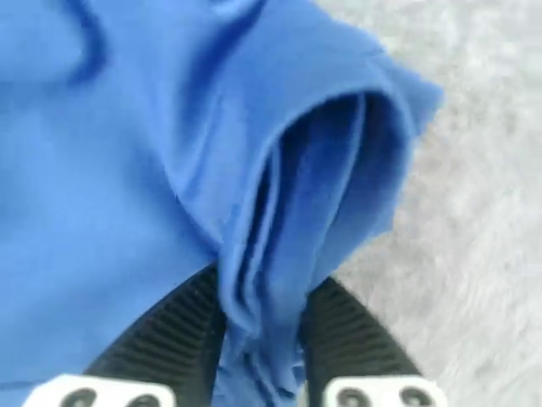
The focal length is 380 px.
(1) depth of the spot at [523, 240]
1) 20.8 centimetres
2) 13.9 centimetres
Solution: 1) 20.8 centimetres
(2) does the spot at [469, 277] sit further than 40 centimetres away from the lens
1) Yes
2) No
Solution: 2) No
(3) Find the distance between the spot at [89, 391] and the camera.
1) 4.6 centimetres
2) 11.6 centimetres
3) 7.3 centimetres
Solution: 3) 7.3 centimetres
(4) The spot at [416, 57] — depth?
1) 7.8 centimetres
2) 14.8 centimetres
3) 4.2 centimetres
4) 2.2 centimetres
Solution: 2) 14.8 centimetres
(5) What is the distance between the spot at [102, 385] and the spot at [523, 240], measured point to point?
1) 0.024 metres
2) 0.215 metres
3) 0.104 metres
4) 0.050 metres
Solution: 2) 0.215 metres
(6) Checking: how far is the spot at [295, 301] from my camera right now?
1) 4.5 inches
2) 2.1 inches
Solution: 1) 4.5 inches
